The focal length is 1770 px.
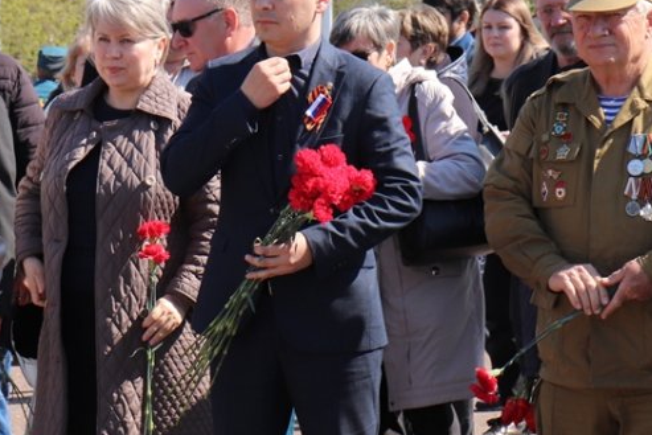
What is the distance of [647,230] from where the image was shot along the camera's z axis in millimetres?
5114

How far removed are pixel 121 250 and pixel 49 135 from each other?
56 centimetres

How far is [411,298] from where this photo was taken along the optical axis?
686 cm

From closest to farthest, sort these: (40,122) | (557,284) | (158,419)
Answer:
1. (557,284)
2. (158,419)
3. (40,122)

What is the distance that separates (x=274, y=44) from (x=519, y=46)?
420 cm

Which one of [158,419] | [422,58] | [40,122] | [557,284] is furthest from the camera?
[422,58]

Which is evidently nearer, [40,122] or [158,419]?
[158,419]

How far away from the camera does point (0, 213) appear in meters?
6.31

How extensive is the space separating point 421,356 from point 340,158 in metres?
1.80

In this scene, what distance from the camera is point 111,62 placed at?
5.95 meters

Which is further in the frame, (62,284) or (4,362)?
(4,362)

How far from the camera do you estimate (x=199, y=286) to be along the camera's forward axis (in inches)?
234

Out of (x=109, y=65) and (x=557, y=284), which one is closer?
(x=557, y=284)

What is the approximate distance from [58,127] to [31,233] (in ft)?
1.24

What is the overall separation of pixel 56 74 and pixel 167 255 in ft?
22.0

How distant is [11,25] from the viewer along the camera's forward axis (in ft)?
118

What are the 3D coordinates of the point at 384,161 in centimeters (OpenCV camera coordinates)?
(18, -17, 547)

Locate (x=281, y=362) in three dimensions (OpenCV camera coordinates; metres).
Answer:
(-0.14, 0.44, 5.43)

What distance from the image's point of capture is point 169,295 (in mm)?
5899

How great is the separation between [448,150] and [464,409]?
4.59 ft

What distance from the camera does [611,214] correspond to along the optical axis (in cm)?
514

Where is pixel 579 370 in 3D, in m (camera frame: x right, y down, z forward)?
(0.75, 0.45, 5.21)

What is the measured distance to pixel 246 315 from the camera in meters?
5.41
